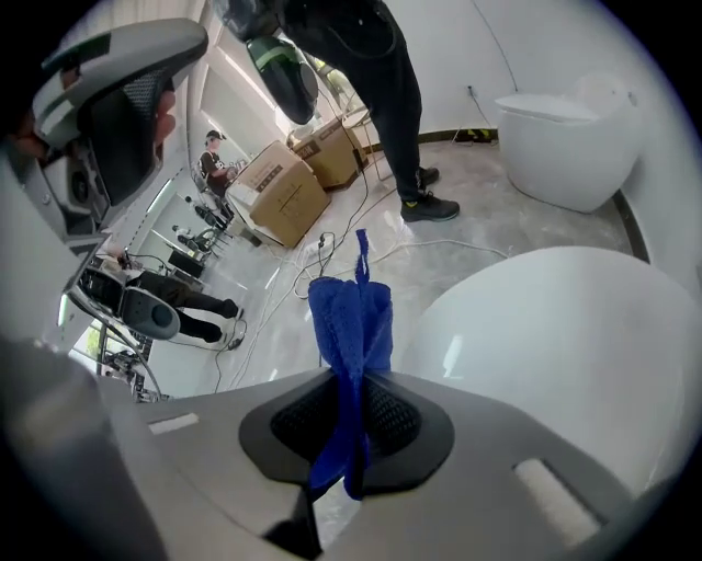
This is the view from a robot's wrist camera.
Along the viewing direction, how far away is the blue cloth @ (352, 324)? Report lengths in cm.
Seen from the camera, the blue cloth @ (352, 324) lies at a depth of 10.0 centimeters.

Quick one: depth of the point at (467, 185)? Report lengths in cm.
The z-distance from the camera to the point at (467, 185) is 76.2 centimeters.

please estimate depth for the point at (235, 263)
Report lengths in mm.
The distance between the lens and the point at (235, 263) is 1992 millimeters.

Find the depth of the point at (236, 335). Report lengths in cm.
In this image, the depth of the point at (236, 335) is roughly 116.1 centimeters.

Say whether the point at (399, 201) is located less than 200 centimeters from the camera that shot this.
Yes.

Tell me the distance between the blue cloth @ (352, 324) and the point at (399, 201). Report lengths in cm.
The distance separating the blue cloth @ (352, 324) and the point at (399, 201) is roughly 106.1 centimeters.

